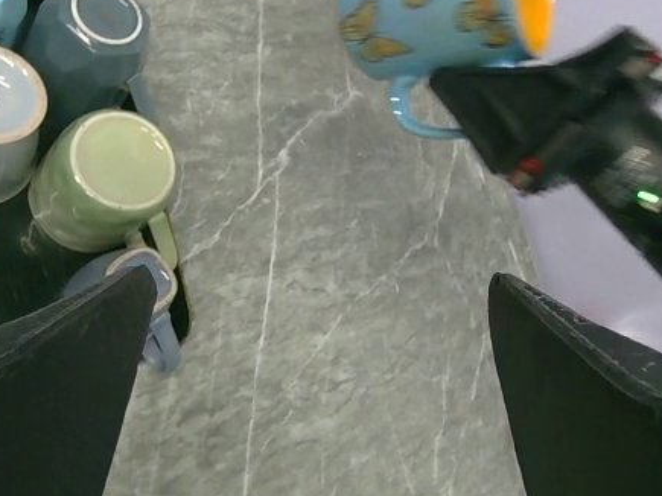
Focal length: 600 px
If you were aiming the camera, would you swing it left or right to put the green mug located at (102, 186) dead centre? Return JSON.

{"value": "left"}

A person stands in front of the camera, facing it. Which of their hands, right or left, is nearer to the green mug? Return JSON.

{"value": "right"}

